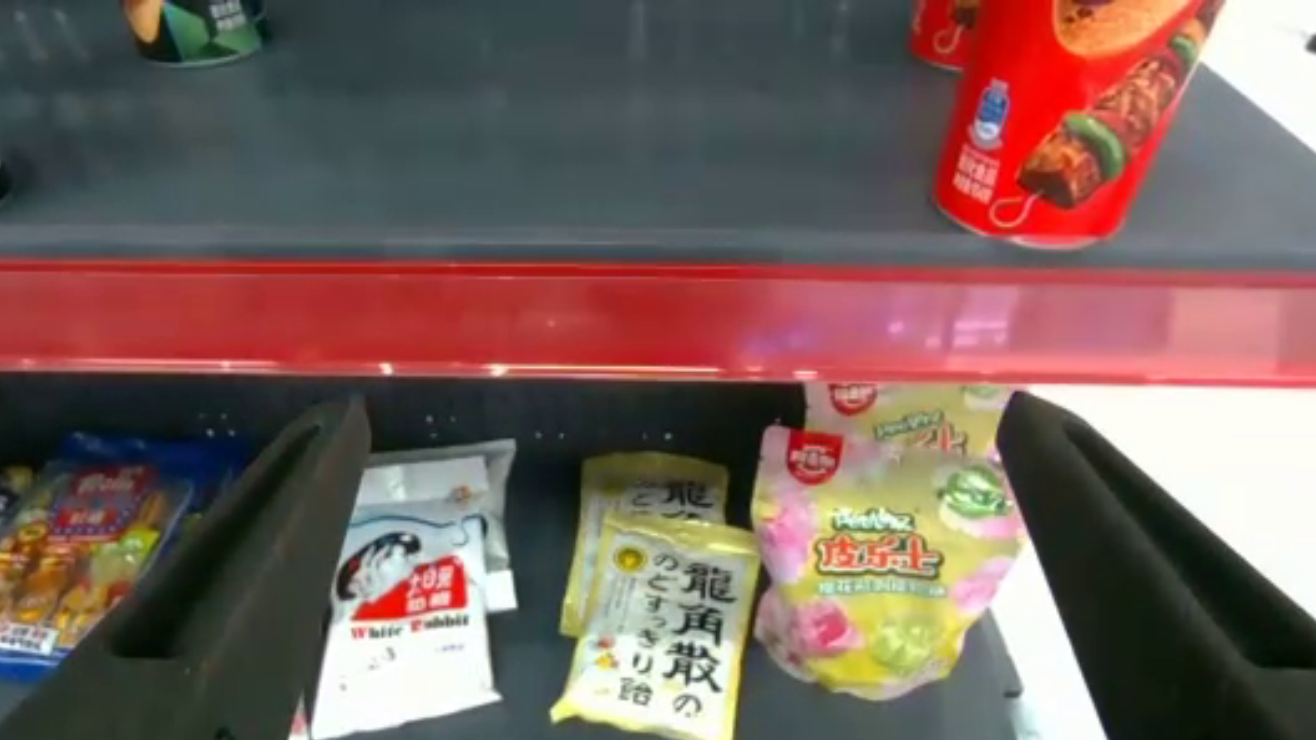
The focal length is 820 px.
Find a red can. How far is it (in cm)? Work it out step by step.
Pixel: (1070, 90)
Endpoints: (966, 77), (1162, 135)
Span in the image = √((1162 − 966)² + (135 − 77)²) = 204 px
True span ≈ 6.2 cm
Distance = focal length × true span ÷ span in the image = 820 × 6.2 ÷ 204 = 24.9 cm
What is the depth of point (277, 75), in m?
0.399
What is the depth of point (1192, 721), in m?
0.080
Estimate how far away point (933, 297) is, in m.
0.273
